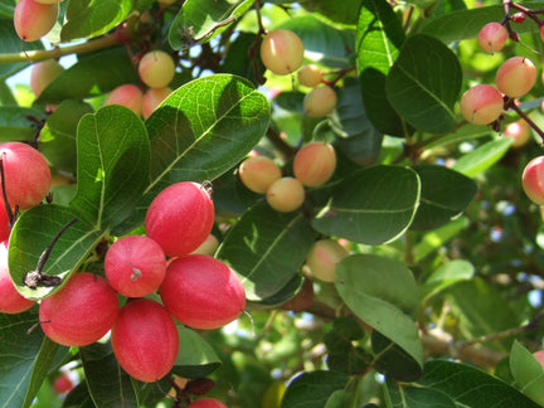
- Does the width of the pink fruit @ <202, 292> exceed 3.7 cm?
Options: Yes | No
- No
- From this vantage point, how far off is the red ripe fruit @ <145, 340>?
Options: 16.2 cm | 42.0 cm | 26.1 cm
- 26.1 cm
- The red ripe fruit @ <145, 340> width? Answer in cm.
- 1.6 cm
